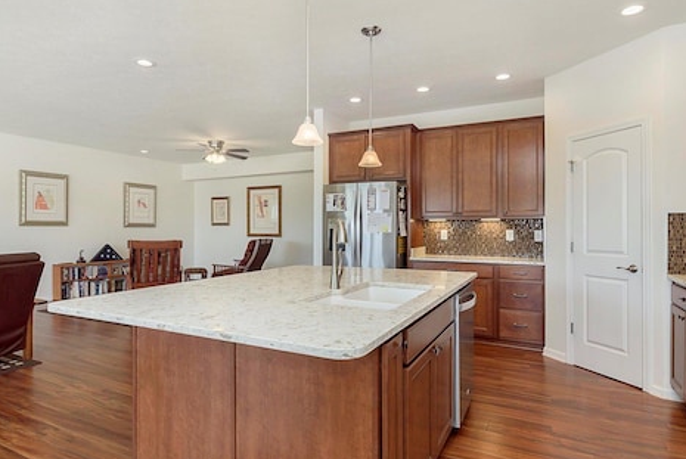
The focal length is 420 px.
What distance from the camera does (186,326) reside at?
139 cm

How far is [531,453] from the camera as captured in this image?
2.30 meters

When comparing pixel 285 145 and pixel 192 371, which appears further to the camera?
pixel 285 145

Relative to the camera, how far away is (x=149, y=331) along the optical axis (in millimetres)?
1726

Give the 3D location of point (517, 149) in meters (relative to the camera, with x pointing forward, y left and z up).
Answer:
(4.35, -1.74, 0.81)

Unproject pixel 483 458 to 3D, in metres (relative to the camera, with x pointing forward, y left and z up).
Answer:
(2.24, -0.70, -1.16)

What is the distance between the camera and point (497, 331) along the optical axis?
170 inches

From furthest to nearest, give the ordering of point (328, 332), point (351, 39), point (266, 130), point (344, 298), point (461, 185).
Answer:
point (266, 130) → point (461, 185) → point (351, 39) → point (344, 298) → point (328, 332)

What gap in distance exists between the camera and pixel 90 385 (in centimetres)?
307

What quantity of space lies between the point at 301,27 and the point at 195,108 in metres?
2.34

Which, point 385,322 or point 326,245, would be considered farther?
point 326,245

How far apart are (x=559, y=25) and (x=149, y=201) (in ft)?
23.6

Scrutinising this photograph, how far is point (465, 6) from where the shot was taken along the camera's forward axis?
258 cm

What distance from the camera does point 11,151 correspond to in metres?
5.67

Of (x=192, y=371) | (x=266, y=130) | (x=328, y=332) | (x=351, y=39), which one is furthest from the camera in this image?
(x=266, y=130)

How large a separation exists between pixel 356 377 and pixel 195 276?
22.0 feet

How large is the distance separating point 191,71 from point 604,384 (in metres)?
4.12

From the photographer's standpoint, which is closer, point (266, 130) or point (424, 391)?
point (424, 391)

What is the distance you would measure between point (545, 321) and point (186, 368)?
3.47 meters

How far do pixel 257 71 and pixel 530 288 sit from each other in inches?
127

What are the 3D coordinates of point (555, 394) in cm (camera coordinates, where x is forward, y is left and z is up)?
(309, -147, -115)

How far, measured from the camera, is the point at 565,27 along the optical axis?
2912 mm

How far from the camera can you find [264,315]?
5.23ft
